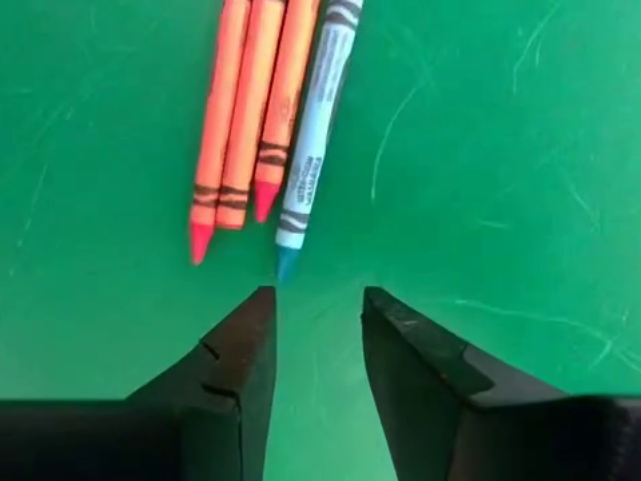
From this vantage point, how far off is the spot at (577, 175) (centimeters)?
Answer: around 13.5 centimeters
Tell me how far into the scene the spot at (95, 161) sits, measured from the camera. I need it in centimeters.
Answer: around 13.4 centimeters
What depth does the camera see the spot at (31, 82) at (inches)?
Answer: around 5.1 inches
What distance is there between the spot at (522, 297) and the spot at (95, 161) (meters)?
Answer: around 0.143 meters
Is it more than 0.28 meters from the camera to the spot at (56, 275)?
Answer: no
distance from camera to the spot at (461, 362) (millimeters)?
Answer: around 71 millimeters
